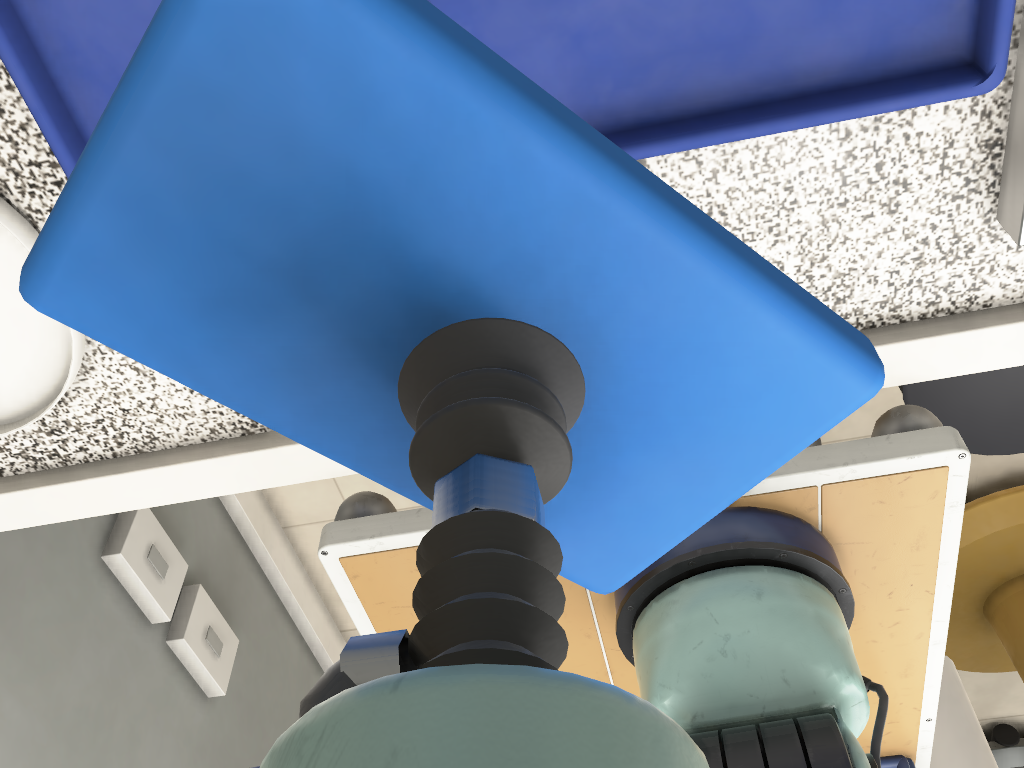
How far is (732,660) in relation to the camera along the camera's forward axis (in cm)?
60.9

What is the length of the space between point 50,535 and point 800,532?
112.9 cm

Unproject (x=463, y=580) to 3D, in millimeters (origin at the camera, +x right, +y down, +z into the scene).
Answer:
(-5, 20, 94)

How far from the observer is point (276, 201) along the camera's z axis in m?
0.106

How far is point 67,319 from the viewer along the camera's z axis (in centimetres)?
11.7

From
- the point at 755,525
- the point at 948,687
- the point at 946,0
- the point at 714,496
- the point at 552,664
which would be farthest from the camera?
the point at 948,687

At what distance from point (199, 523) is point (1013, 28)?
1.634 metres

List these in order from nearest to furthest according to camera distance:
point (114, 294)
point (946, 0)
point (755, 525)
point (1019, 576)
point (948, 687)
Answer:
point (114, 294) → point (946, 0) → point (755, 525) → point (948, 687) → point (1019, 576)

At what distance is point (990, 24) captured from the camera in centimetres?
48.8

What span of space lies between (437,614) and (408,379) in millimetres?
39

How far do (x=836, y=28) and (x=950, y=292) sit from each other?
0.214 m

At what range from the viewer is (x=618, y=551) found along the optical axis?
145mm

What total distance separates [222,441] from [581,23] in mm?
404

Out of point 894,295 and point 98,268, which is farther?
point 894,295

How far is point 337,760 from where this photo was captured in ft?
0.220

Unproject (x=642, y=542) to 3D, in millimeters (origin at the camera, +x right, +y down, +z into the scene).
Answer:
(20, 24, 144)

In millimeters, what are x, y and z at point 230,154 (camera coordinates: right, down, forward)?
(-31, -25, 103)

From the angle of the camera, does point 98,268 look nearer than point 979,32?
Yes

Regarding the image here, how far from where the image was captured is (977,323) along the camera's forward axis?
2.067 feet

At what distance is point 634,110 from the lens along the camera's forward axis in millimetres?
538

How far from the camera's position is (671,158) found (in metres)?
0.566

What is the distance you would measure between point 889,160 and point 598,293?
518 millimetres
